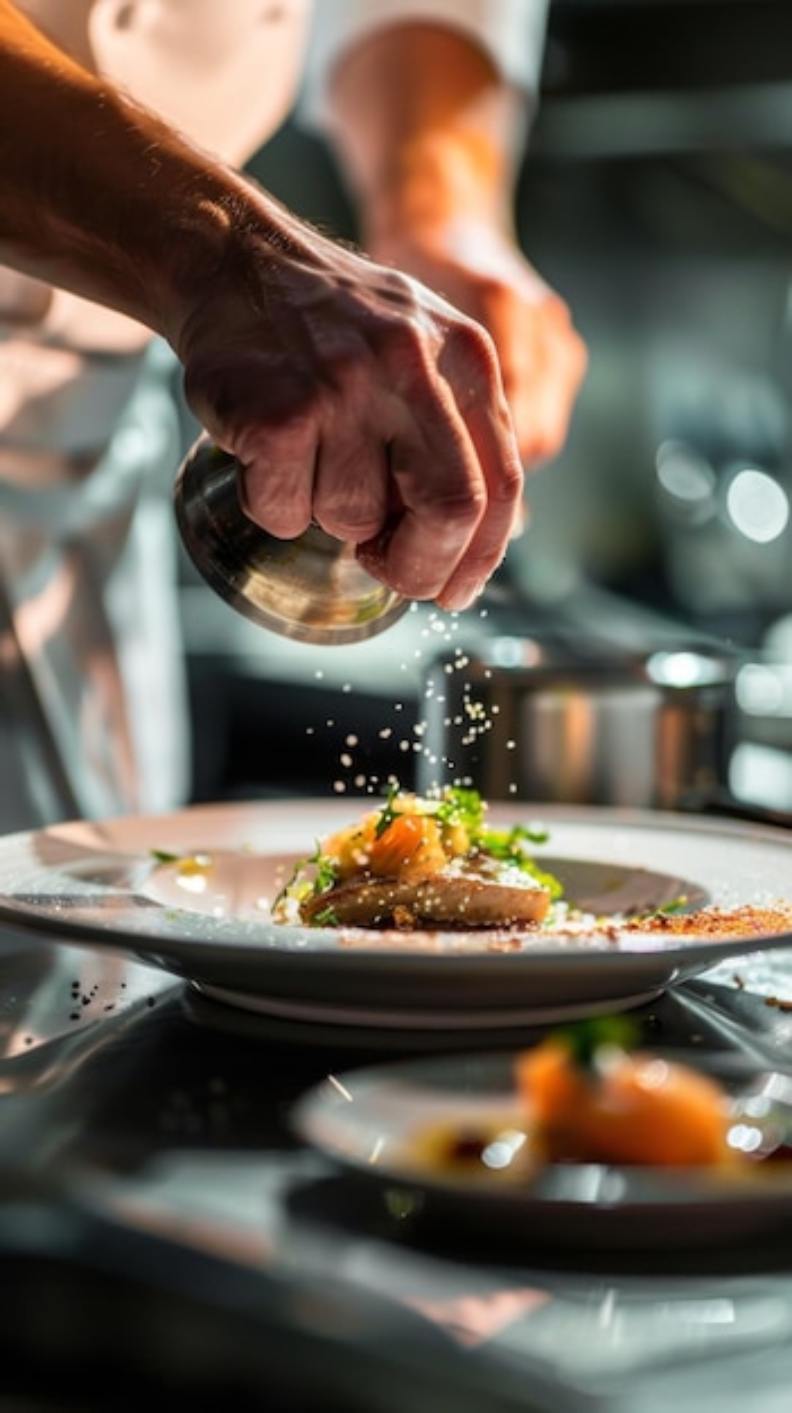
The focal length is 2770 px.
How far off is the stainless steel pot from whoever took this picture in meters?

Maybe 1.43 m.

